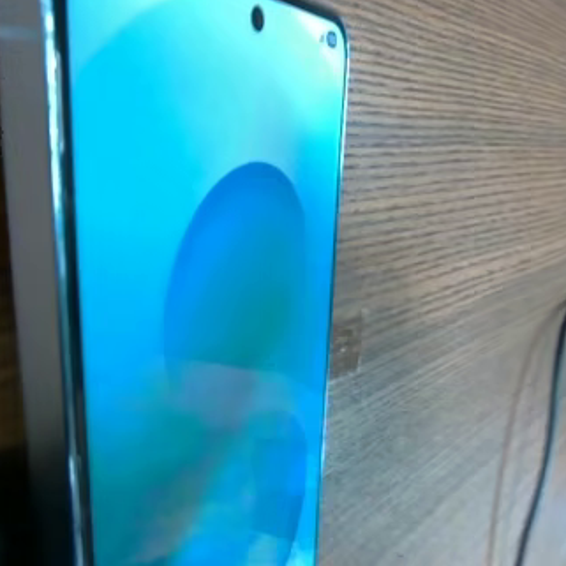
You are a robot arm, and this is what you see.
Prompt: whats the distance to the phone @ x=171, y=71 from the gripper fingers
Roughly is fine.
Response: 65 mm

